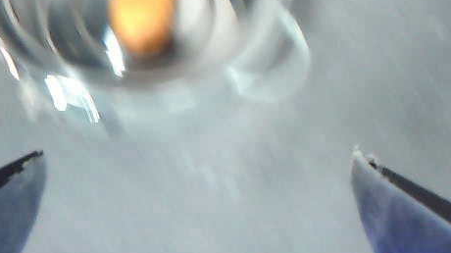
Would the potato at (143, 2) be on the left or right hand side of a person facing the camera head-on?
Answer:
right
If the potato at (143, 2) were pushed directly toward the centre of the photo, which way would it move in the image, left or right?
Answer:
right
